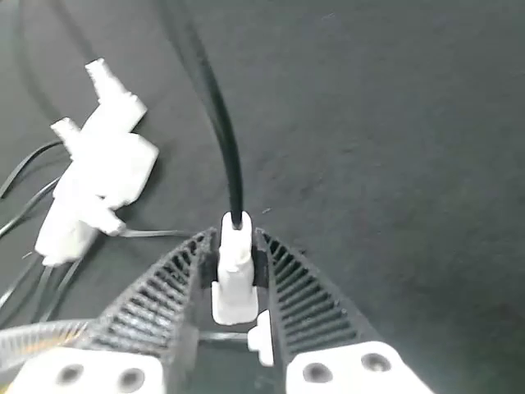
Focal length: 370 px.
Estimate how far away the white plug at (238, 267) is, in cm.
12.0
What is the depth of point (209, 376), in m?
0.220
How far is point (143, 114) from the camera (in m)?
0.350
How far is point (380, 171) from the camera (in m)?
0.243
